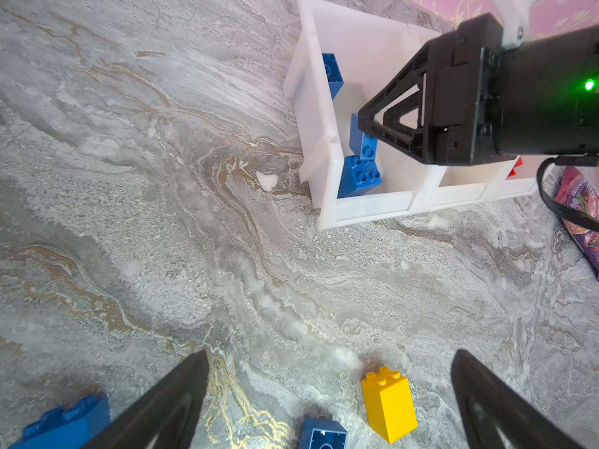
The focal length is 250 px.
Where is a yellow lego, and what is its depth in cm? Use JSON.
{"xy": [386, 387], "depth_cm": 22.1}
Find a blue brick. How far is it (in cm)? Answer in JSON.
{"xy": [336, 81], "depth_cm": 25.3}
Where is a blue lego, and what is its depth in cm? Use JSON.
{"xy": [66, 429], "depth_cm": 13.7}
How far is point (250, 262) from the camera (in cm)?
22.5
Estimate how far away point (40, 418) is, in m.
0.15
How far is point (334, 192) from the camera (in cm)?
20.9
